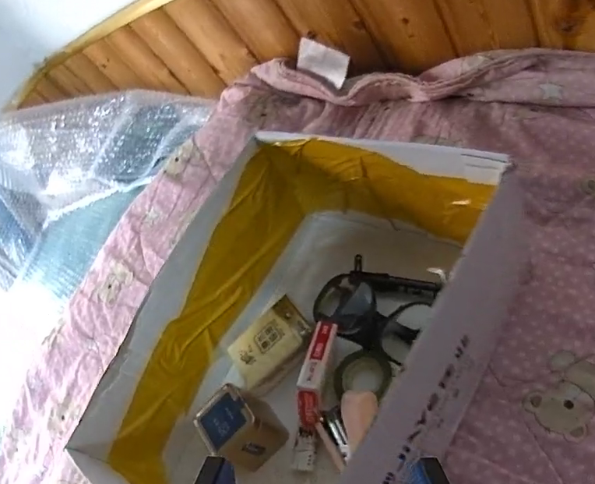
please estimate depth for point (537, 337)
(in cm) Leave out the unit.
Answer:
31.2
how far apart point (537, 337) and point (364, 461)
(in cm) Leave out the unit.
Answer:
18.0
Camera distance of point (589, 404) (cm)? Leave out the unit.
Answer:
26.4
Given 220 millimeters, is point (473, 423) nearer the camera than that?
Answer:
No
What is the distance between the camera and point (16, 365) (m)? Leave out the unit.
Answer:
0.703
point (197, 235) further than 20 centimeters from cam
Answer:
Yes
